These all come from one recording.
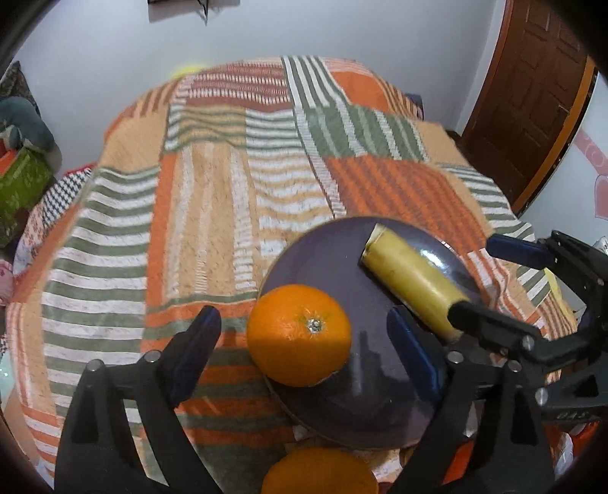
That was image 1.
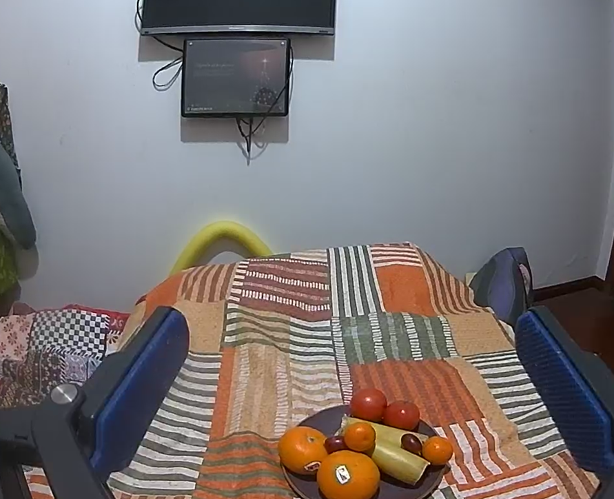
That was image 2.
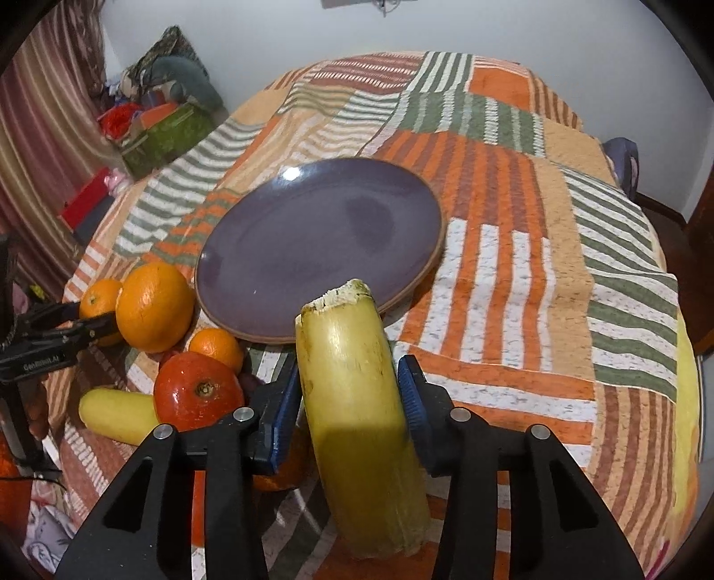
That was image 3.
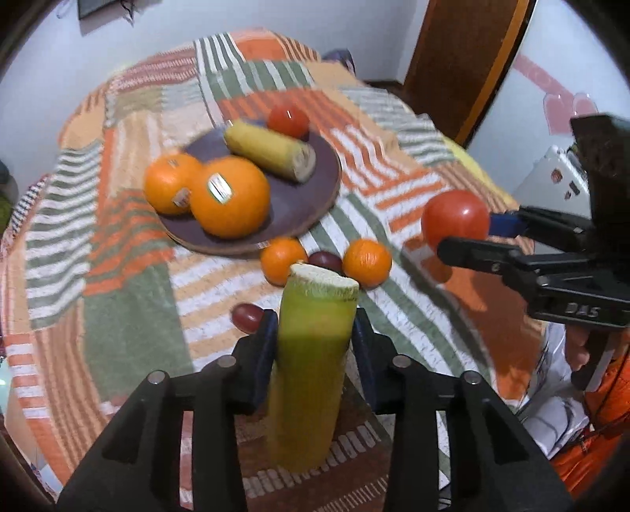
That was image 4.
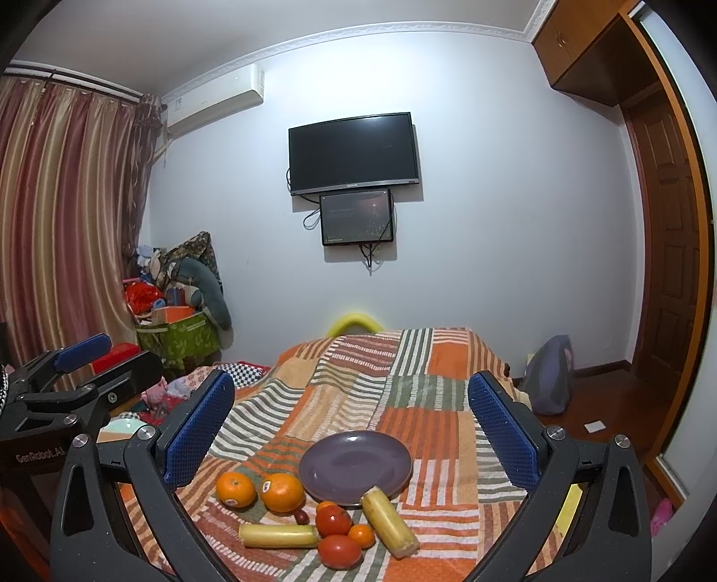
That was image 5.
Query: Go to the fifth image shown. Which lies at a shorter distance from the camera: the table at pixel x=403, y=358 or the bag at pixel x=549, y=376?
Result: table
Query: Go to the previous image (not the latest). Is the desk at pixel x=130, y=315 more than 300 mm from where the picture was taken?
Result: no
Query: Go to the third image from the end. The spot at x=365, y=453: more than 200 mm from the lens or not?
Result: no
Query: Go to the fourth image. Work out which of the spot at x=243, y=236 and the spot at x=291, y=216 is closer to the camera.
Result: spot at x=243, y=236
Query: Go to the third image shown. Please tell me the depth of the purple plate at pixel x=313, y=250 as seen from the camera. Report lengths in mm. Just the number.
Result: 198
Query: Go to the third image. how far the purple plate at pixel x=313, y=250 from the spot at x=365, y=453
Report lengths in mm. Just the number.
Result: 148
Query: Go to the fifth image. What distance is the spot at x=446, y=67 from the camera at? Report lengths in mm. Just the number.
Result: 1203
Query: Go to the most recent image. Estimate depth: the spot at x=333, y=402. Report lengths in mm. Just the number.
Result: 606
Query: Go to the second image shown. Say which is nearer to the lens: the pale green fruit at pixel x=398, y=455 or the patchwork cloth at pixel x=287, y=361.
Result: pale green fruit
